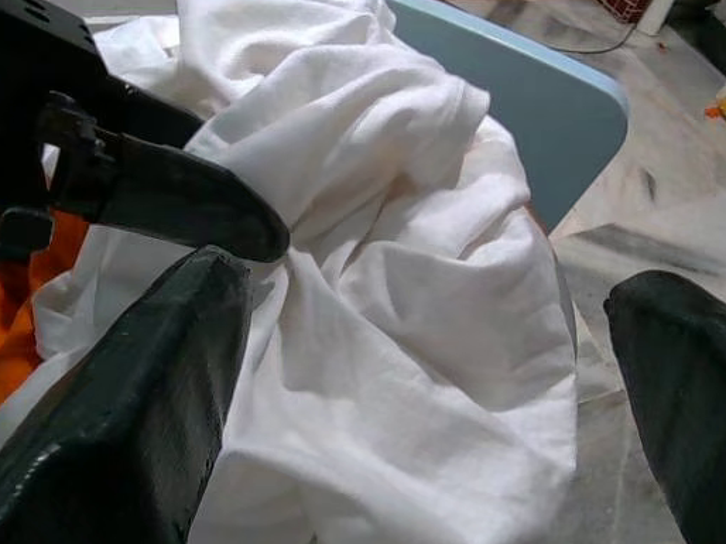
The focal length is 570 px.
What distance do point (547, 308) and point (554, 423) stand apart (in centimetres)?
4.8

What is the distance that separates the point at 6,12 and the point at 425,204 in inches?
5.72

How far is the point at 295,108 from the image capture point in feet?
0.681

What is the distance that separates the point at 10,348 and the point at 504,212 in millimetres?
217

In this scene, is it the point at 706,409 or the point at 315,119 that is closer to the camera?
the point at 706,409

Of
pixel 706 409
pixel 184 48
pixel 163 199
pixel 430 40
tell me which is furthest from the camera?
pixel 430 40

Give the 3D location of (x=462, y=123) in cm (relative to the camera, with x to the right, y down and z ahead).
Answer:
(3.9, -5.8, 22.8)

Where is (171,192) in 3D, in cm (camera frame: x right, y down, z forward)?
(-5.5, -2.3, 17.1)

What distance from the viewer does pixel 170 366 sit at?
0.067 m

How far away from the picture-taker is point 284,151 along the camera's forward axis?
19.8cm

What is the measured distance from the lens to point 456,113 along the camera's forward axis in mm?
225

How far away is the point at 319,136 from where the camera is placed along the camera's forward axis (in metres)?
0.203

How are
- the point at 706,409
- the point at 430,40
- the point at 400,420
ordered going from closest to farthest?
1. the point at 706,409
2. the point at 400,420
3. the point at 430,40

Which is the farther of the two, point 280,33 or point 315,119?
point 280,33

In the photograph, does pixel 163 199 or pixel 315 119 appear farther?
pixel 315 119

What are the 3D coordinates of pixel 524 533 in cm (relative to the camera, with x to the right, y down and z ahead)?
(5.6, 9.1, 19.7)

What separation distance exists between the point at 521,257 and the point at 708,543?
156 mm

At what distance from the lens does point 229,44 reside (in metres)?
0.244

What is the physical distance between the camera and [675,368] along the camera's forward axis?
7.8cm

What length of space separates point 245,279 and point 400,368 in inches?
4.51

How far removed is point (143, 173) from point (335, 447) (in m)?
0.103

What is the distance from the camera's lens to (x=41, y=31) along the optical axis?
6.01 inches

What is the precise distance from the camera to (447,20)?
41.0 cm
